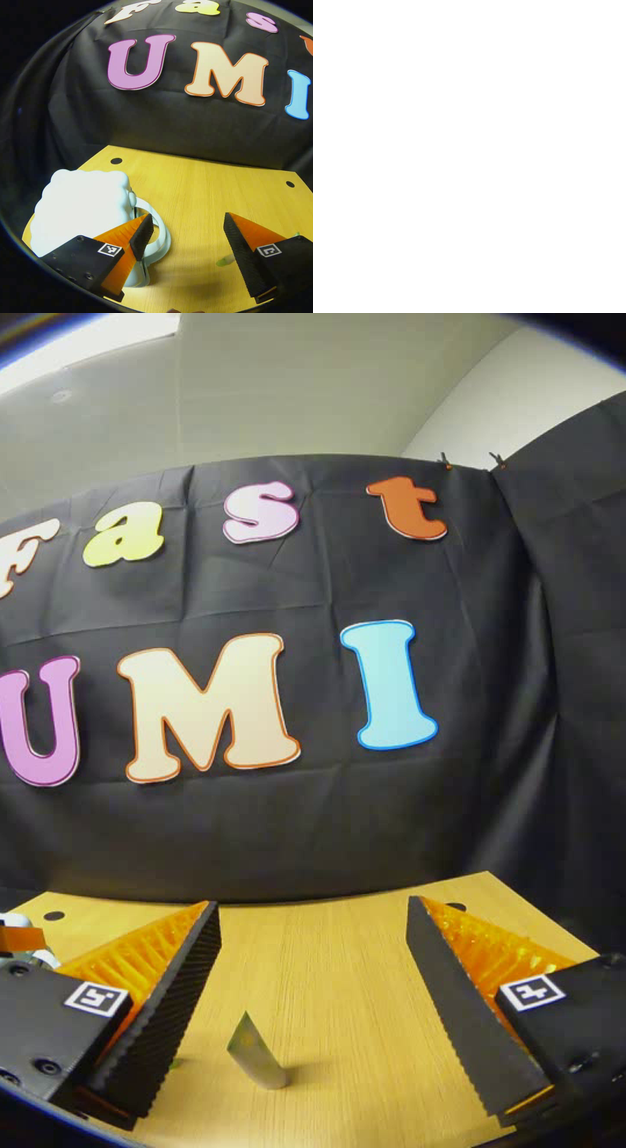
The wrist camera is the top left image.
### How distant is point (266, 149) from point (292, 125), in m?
Just about 0.192 m.

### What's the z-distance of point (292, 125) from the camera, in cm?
38.4 cm.

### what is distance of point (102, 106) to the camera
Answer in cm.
Estimated at 59.9 cm.

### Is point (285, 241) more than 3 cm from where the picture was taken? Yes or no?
Yes

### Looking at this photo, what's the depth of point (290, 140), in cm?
Approximately 41.9 cm.

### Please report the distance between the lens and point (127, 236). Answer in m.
0.100 m, roughly.

